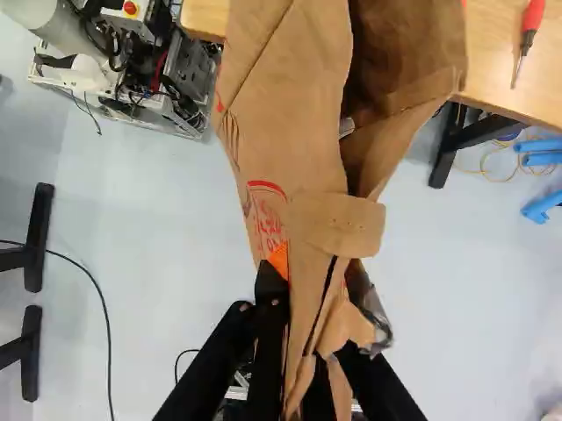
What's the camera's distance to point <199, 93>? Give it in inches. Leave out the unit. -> 35.2
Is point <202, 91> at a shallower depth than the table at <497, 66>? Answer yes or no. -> No.
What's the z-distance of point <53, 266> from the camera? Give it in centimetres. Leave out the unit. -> 110.6
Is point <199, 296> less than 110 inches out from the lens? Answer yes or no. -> Yes.
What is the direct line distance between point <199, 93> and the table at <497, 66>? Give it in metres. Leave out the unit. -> 0.970
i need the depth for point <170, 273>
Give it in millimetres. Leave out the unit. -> 1106
